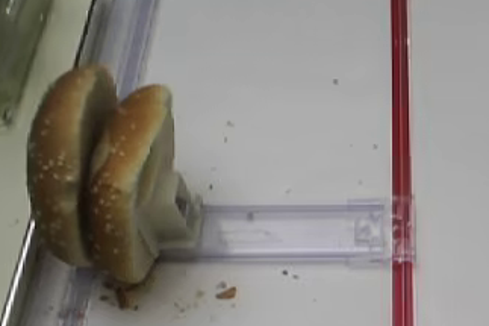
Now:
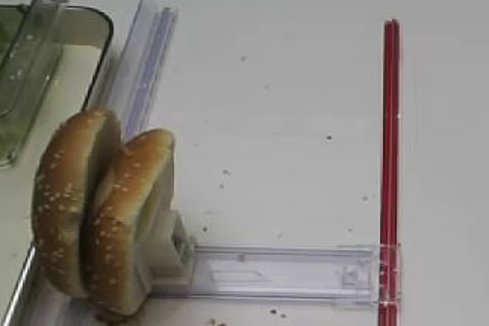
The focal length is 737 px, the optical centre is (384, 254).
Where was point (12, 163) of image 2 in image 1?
[8, 123]
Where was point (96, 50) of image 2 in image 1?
out of view
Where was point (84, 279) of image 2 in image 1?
[86, 249]
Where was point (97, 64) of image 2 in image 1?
[88, 11]
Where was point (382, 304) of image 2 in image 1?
[396, 260]
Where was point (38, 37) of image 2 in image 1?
out of view
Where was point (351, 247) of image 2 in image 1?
[363, 201]
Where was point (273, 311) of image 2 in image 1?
[284, 272]
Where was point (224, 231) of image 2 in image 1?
[230, 188]
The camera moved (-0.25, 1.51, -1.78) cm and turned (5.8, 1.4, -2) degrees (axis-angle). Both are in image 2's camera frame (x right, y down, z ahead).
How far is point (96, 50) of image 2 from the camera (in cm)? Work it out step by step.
Same point in image 1: out of view, so can't triangulate
Depth by eye ≈ 51.5 cm
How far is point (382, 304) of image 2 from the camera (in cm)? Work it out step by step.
Same point in image 1: (396, 260)
Lens distortion: small
With the camera's turn undone = (396, 260) rotated by (-5.8, -1.4, 2) degrees = (376, 335)
Shift in y = 335 − 304 = 31 px
Pixels from centre = 335 − 254 = 81 px
Depth = (focal length × move down − pixels from centre × move ahead) / shift = (737 × 1.51 − 81 × (-1.78)) / 31 = (1112.87 − (-144.18)) / 31 = 1257.05 / 31 = 40.5 cm
